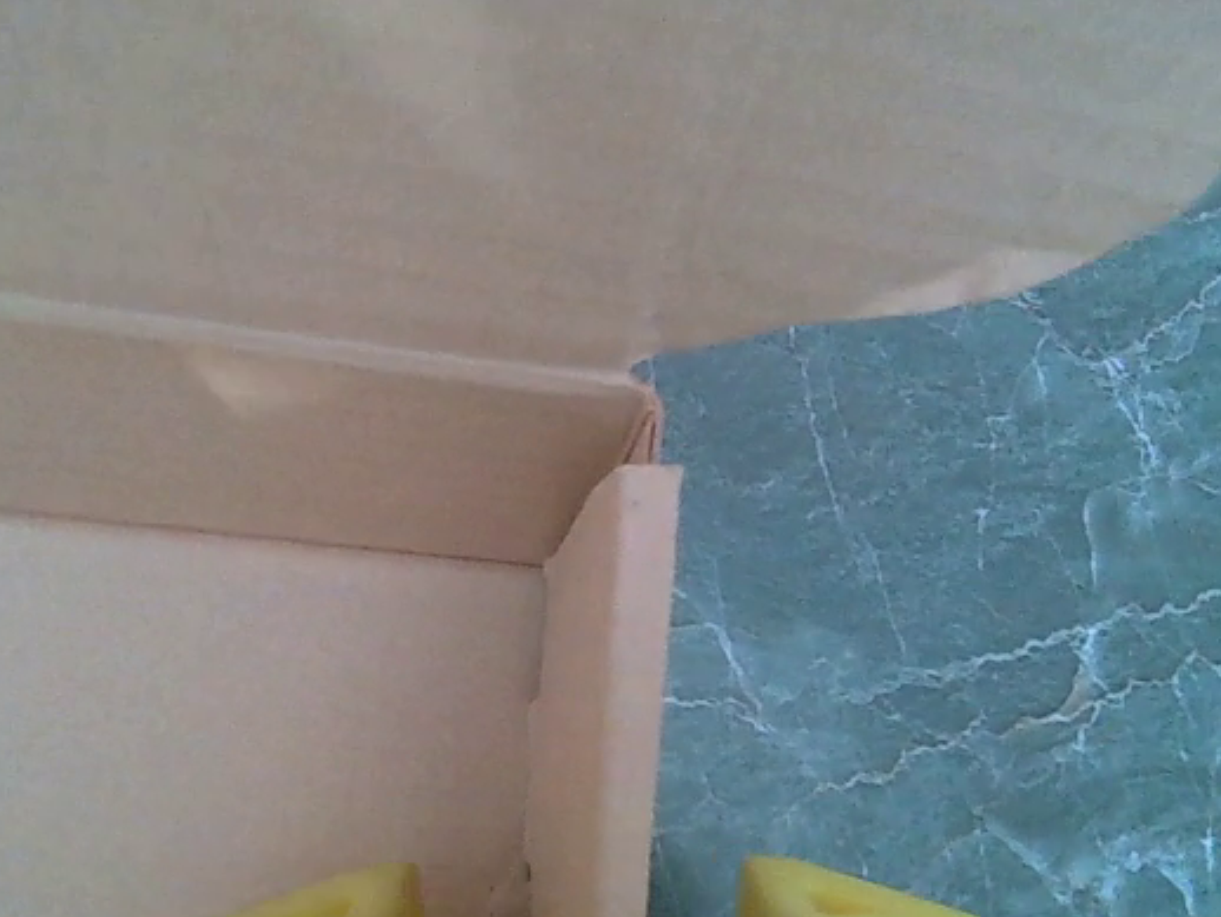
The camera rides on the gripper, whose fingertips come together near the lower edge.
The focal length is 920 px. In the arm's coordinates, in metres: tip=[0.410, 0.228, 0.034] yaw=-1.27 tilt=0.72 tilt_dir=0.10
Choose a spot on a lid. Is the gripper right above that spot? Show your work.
Lid: at (590, 182)
Spot straight below the gripper: (578, 900)
Gap right in the image ~ 0.004 m
Gap up in the image ~ 0.090 m
Image right, in the arm's axes = (cos(yaw), sin(yaw)) = (cos(-1.27), sin(-1.27)) = (0.296, -0.955)
Image up, in the arm's axes = (-sin(yaw), cos(yaw)) = (0.955, 0.296)
Move = gap right * image right + gap up * image up = 0.004 * (0.296, -0.955) + 0.090 * (0.955, 0.296) = (0.087, 0.023) m
Goal = tip + move = (0.410, 0.228) + (0.087, 0.023) = (0.497, 0.251) m
Length of the move = sqrt(0.087**2 + 0.023**2) = 0.090 m
Lined up (within 0.02 m)? 0.090 >= 0.02, so no
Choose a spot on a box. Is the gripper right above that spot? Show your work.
Box: at (243, 538)
Spot straight below the gripper: (578, 900)
Gap right in the image ~ -0.038 m
Gap up in the image ~ 0.039 m
Image right, in the arm's axes = (cos(yaw), sin(yaw)) = (cos(-1.27), sin(-1.27)) = (0.296, -0.955)
Image up, in the arm's axes = (-sin(yaw), cos(yaw)) = (0.955, 0.296)
Move = gap right * image right + gap up * image up = -0.038 * (0.296, -0.955) + 0.039 * (0.955, 0.296) = (0.026, 0.048) m
Goal = tip + move = (0.410, 0.228) + (0.026, 0.048) = (0.436, 0.276) m
Length of the move = sqrt(0.026**2 + 0.048**2) = 0.055 m
Lined up (within 0.02 m)? 0.055 >= 0.02, so no
